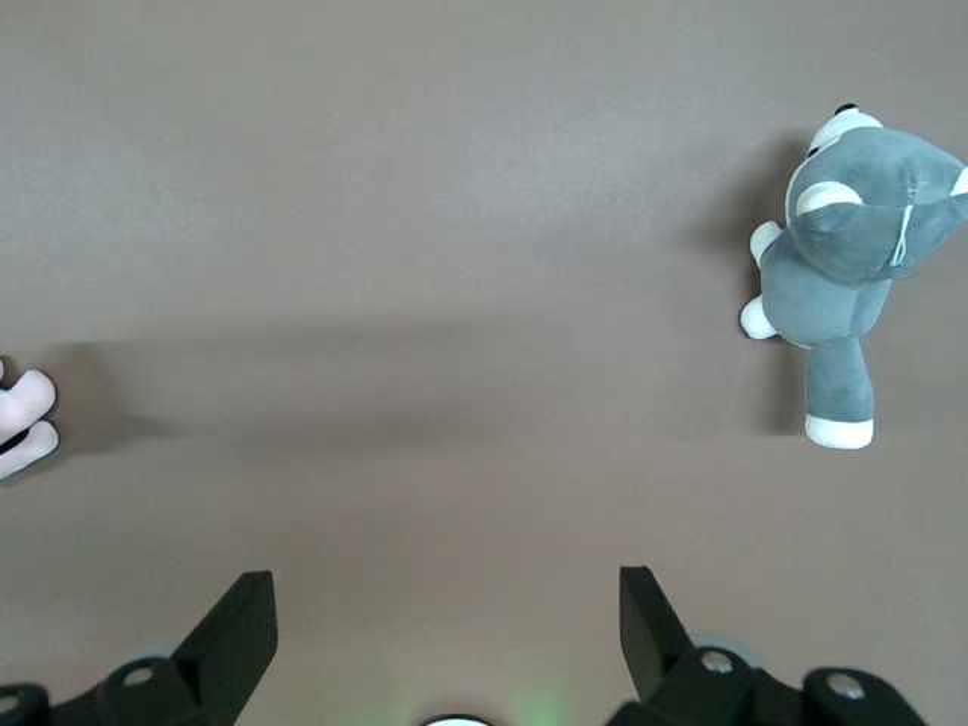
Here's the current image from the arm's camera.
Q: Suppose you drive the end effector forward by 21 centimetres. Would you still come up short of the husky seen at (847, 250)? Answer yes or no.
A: yes
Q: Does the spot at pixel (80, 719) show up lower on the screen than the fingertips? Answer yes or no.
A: Yes.
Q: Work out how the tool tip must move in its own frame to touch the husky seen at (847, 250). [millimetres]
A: You'd move 280 millimetres to the right, 113 millimetres up and 279 millimetres forward.
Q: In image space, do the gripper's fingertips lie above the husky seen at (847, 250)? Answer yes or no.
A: No.
